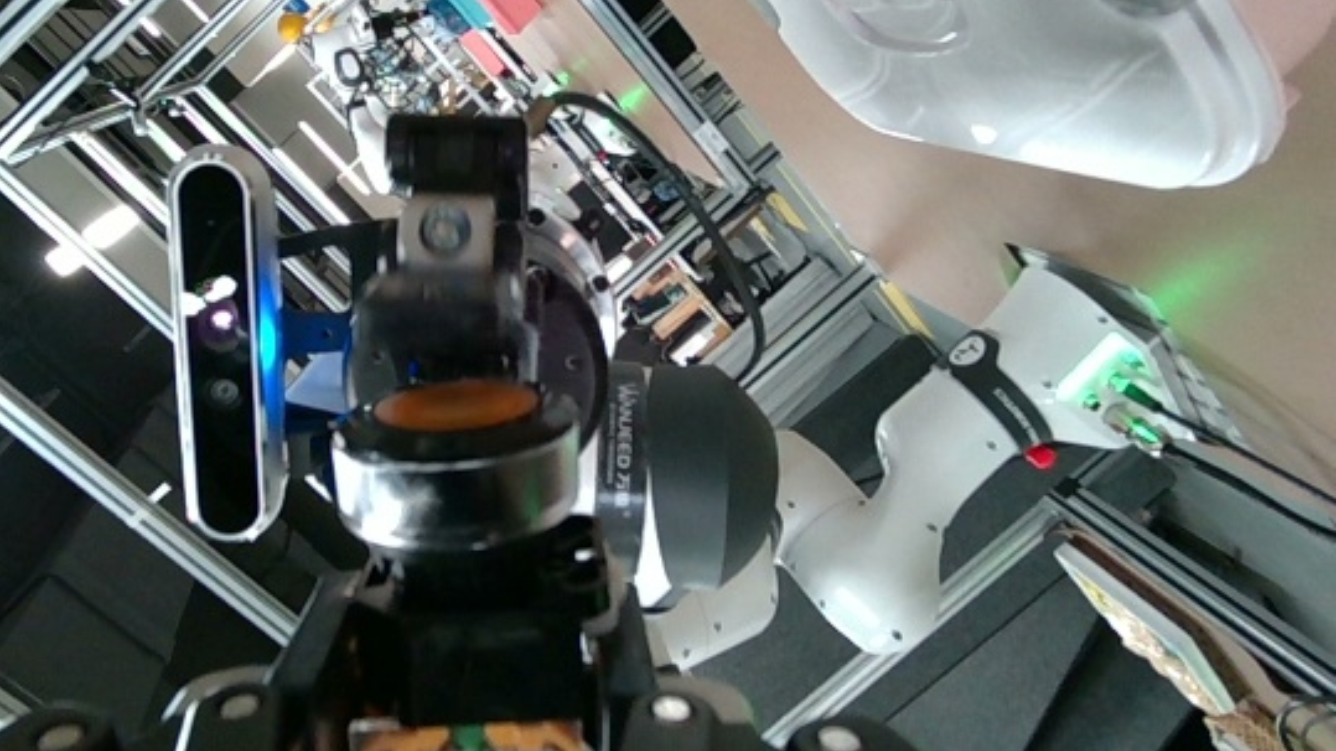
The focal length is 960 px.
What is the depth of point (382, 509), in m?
0.129
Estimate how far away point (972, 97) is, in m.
0.424
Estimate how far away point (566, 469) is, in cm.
13.6
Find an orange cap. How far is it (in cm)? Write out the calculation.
Location: (477, 412)
Edges: (375, 416), (538, 396)
Apparent span = √((538 - 375)² + (416 - 396)²) = 164 px
Actual span ≈ 2.4 cm
Distance from the camera = focal length × actual span / apparent span = 960 × 2.4 / 164 = 14.0 cm
